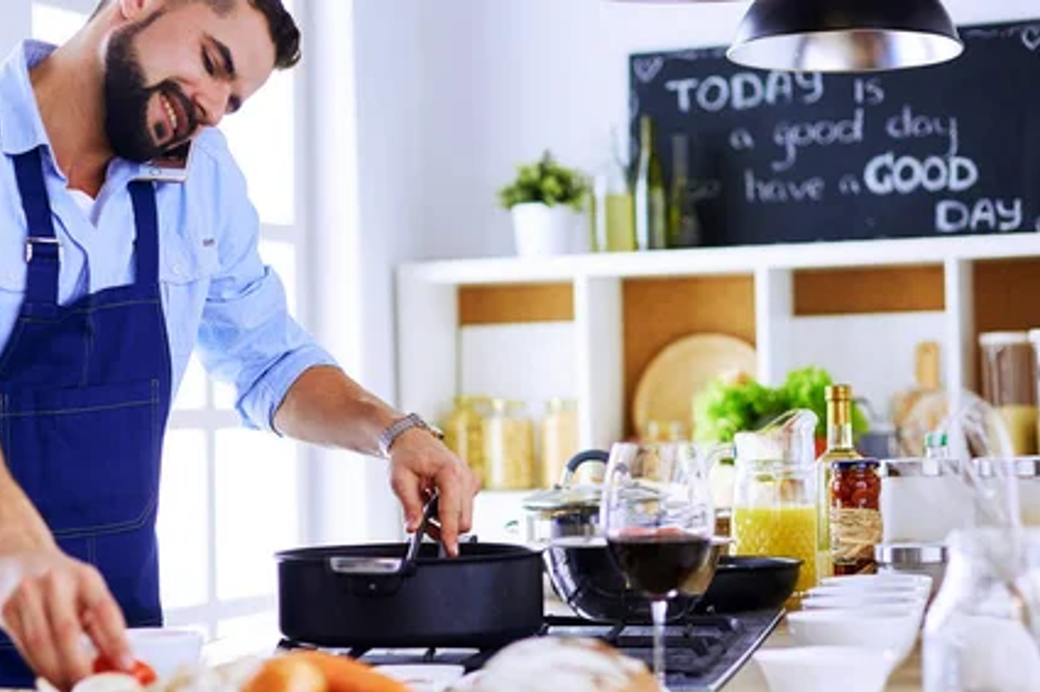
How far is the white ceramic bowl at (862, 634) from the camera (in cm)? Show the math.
Endpoints: (786, 631), (917, 637)
Real size ≈ 12.0 cm
Size in pixels = √((917 - 786)² + (637 - 631)²) = 131 px
Focal length ≈ 1800 px
Depth = focal length × real size / size in pixels = 1800 × 12.0 / 131 = 164.9 cm
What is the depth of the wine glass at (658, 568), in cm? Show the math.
Endpoints: (661, 445), (661, 682)
Real size ≈ 21.1 cm
Size in pixels = 682 - 445 = 237 px
Depth = focal length × real size / size in pixels = 1800 × 21.1 / 237 = 160.3 cm
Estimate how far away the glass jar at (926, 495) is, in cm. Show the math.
Endpoints: (880, 505), (972, 505)
Real size ≈ 11.6 cm
Size in pixels = 972 - 880 = 92 px
Depth = focal length × real size / size in pixels = 1800 × 11.6 / 92 = 227.0 cm
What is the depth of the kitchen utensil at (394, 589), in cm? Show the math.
Endpoints: (277, 601), (543, 591)
Real size ≈ 24.9 cm
Size in pixels = √((543 - 277)² + (601 - 591)²) = 266 px
Depth = focal length × real size / size in pixels = 1800 × 24.9 / 266 = 168.5 cm
